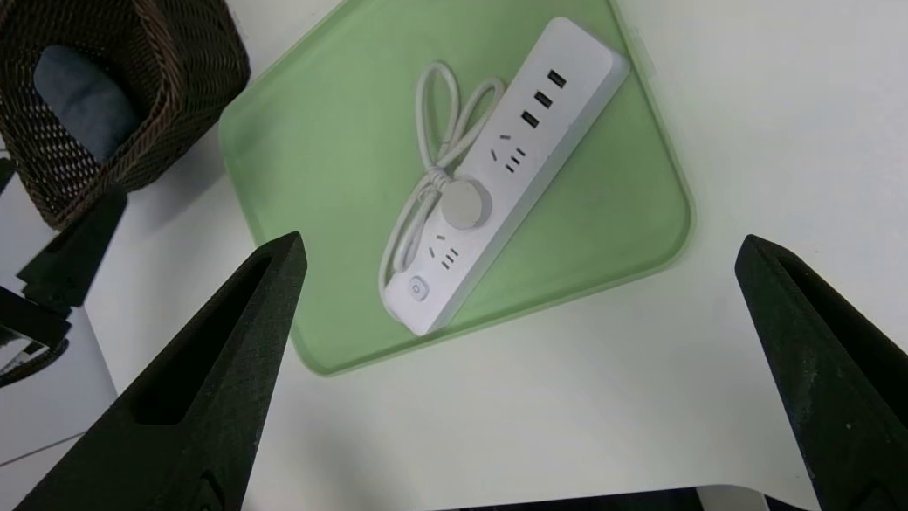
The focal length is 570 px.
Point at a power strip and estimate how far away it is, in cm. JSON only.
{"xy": [567, 79], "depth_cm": 32.7}
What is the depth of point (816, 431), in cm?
8.8
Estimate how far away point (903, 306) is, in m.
0.287
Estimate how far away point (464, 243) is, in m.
0.387
